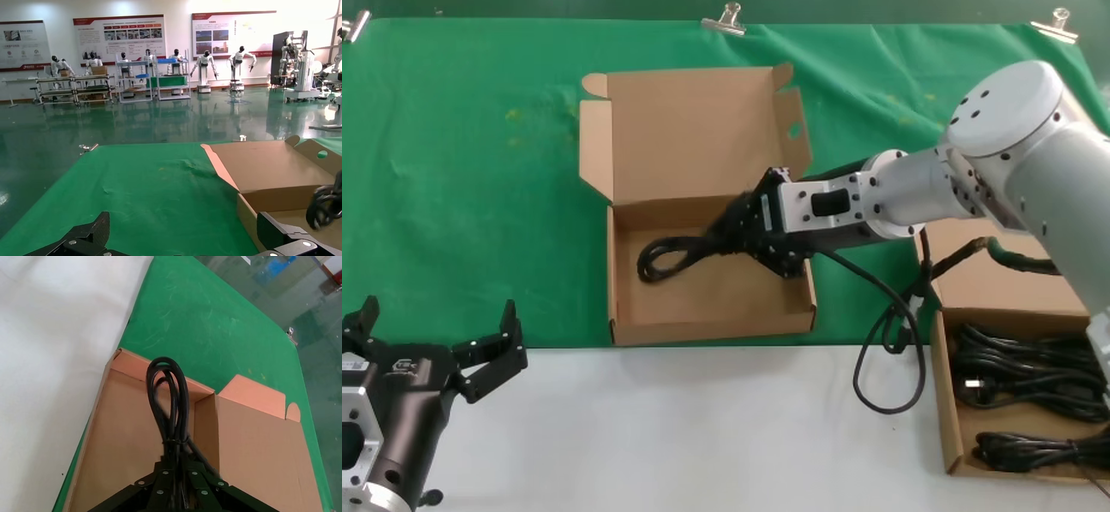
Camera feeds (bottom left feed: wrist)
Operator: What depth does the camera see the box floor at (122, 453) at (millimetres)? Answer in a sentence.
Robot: The box floor at (122, 453) sits about 283 mm away.
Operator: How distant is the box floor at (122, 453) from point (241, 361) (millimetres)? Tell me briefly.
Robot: Just about 381 mm.
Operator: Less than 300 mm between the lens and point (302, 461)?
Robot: no
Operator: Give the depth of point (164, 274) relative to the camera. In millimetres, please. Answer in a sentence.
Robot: I'd say 494 mm.
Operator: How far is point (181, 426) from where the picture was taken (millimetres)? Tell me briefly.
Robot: 161 mm.
